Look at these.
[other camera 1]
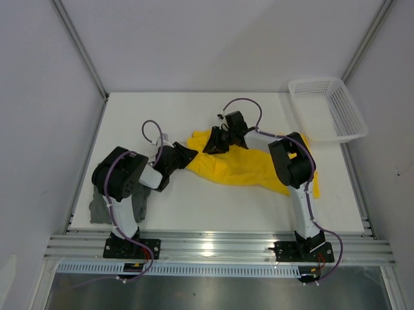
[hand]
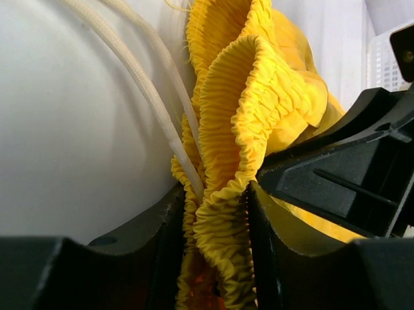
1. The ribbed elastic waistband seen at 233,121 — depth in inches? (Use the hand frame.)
4.8 in
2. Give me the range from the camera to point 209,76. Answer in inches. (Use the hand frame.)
5.2 in
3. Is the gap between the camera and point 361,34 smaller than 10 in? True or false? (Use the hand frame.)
false
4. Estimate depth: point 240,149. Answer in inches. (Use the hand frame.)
5.3 in
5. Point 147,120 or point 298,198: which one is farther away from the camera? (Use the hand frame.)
point 298,198
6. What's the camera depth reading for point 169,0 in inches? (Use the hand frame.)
5.7 in
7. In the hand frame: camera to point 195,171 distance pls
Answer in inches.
5.3 in
